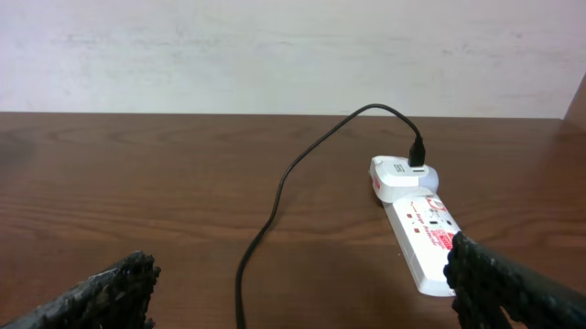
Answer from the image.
Input: Scanning the photo from its left edge to its right, does the centre come after or before the white adapter?
Output: before
Input: Does a leftward nudge carry the black plug away from the centre or toward the centre of the image?
Output: toward the centre
Input: Suppose a robot drags the black plug a little to the left. Relative to the image, is that toward the centre or away from the centre?
Output: toward the centre
Input: Which way should the wrist camera pan, left or right, to push the white adapter out of the image soonest?
Output: left
